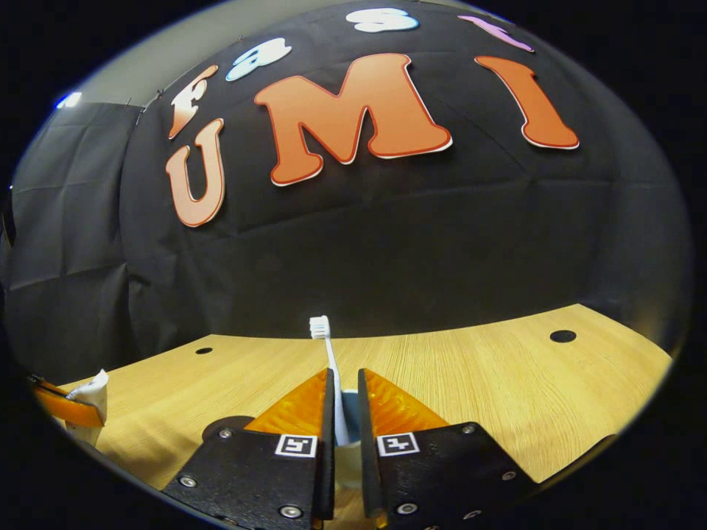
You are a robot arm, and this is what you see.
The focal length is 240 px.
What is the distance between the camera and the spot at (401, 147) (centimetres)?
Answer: 36.1
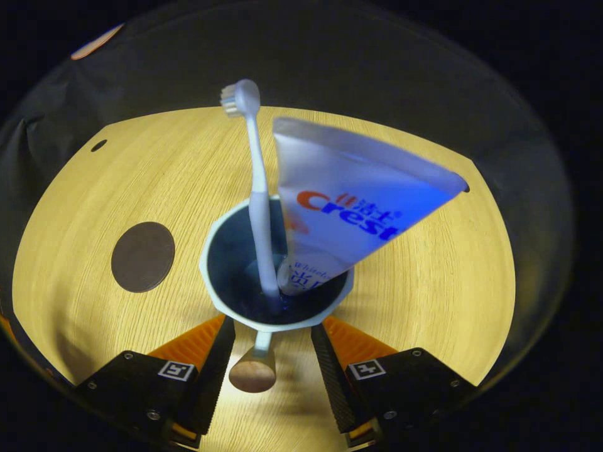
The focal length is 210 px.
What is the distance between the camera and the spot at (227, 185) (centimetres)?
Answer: 22.2
